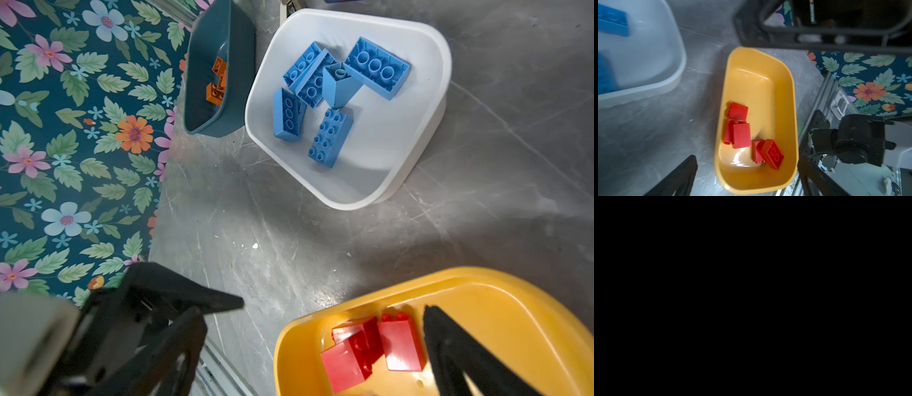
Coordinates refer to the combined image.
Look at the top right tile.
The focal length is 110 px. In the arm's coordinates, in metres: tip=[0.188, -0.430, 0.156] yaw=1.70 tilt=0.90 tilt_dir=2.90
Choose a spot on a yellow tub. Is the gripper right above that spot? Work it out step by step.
Yellow tub: pixel (759, 93)
Spot straight below the gripper: (717, 150)
Gap right in the picture ≈ 0.093 m
Gap up in the picture ≈ 0.128 m
Picture right, in the arm's axes = (cos(yaw), sin(yaw)) = (cos(1.70), sin(1.70)) = (-0.129, 0.992)
Picture up, in the arm's axes = (-sin(yaw), cos(yaw)) = (-0.992, -0.129)
Move = gap right × picture right + gap up × picture up = 0.093 × (-0.129, 0.992) + 0.128 × (-0.992, -0.129) = (-0.139, 0.076) m
Target = tip + move = (0.188, -0.430) + (-0.139, 0.076) = (0.049, -0.354) m
Length of the move = √((-0.139)² + 0.076²) = 0.158 m
Lined up (within 0.02 m)? 0.158 ≥ 0.02, so no
